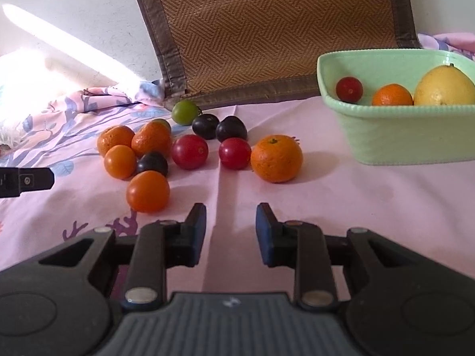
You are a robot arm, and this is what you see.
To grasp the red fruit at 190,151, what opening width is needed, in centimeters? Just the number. 3.1
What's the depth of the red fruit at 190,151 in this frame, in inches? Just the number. 9.4
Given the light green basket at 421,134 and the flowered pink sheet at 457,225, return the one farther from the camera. light green basket
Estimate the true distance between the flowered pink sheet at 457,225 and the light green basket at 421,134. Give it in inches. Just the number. 2.6
